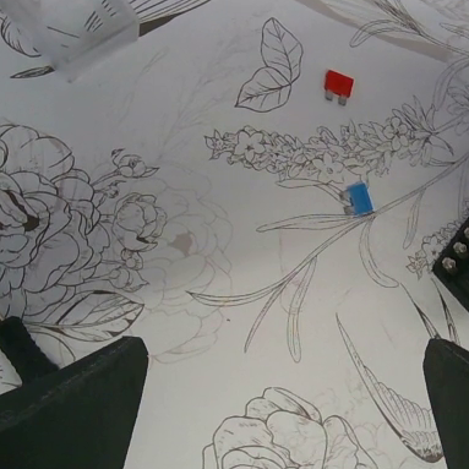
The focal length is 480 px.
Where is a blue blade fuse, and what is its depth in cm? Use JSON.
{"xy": [355, 195], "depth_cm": 31.3}
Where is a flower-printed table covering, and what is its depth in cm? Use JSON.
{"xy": [151, 198], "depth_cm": 26.7}
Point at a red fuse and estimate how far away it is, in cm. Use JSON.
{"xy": [339, 85], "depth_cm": 31.3}
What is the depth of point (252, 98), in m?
0.29
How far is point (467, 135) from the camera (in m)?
0.35
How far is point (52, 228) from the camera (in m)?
0.25
